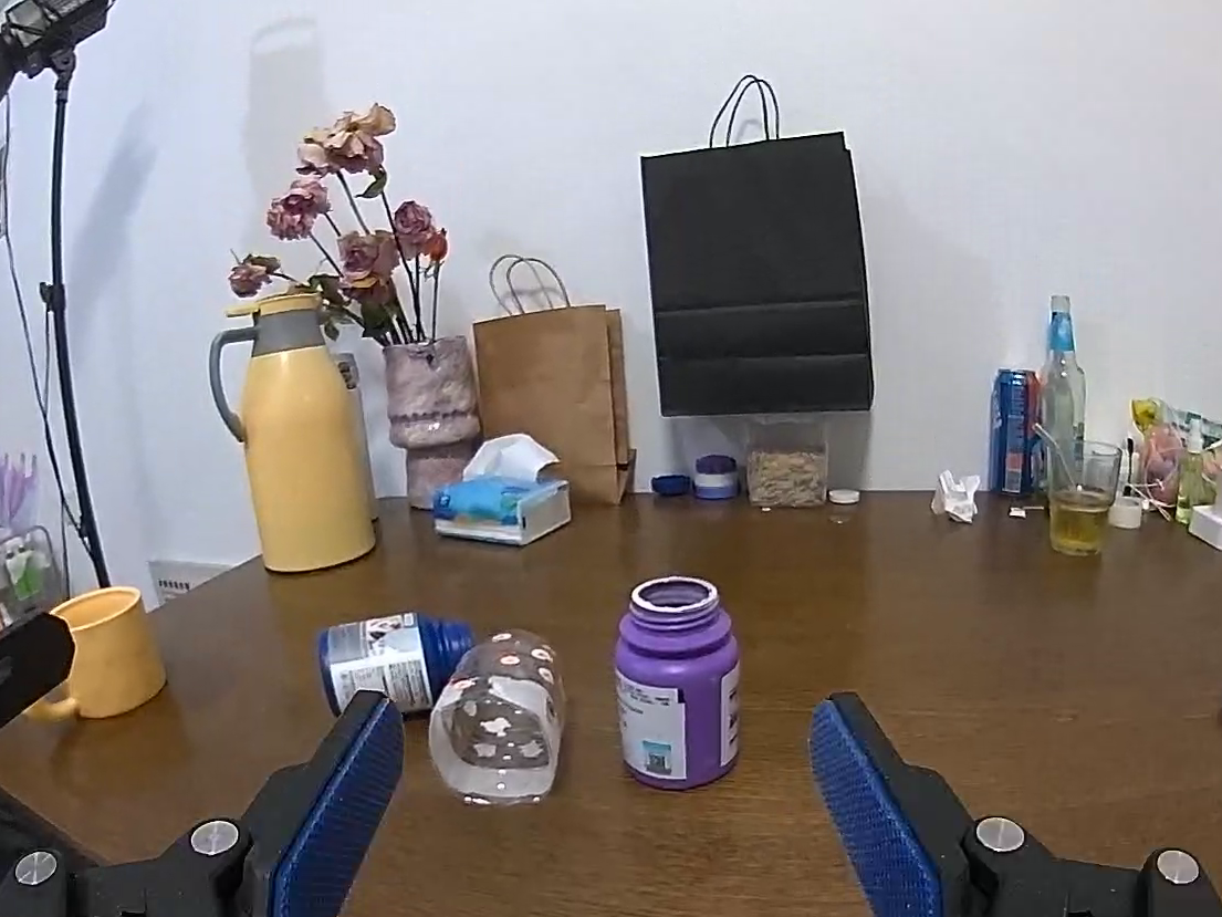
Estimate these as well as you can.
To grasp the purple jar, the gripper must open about 61 mm.
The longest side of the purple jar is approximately 110 mm.
